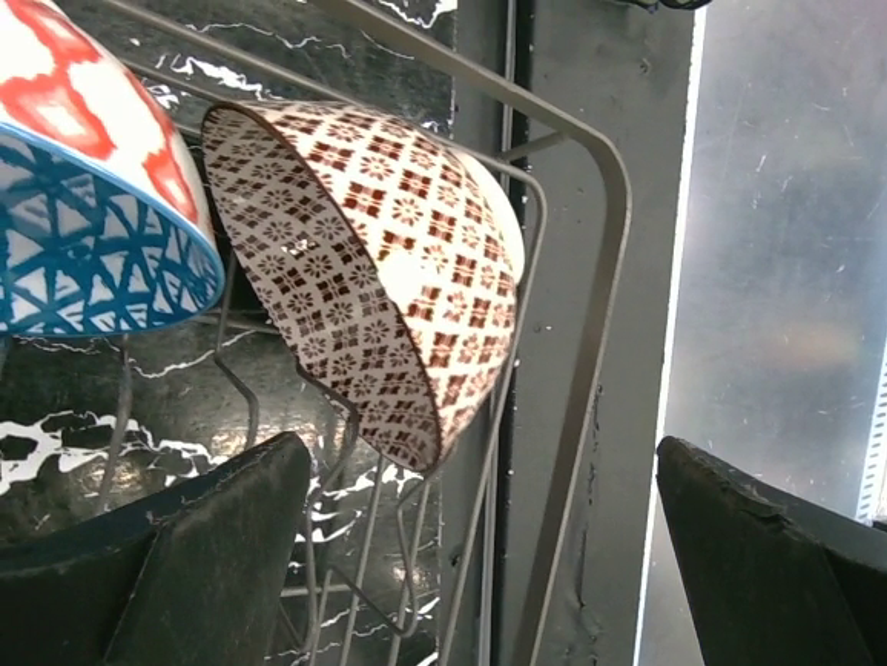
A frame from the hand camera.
### After a horizontal flip of this frame, like a selfie preview, where would the blue patterned bowl at pixel (108, 241) appear: right or left?
A. left
B. right
B

### To lose sight of the blue patterned bowl at pixel (108, 241) as quickly as possible by panning, which way should the camera go, left or right?
A. right
B. left
A

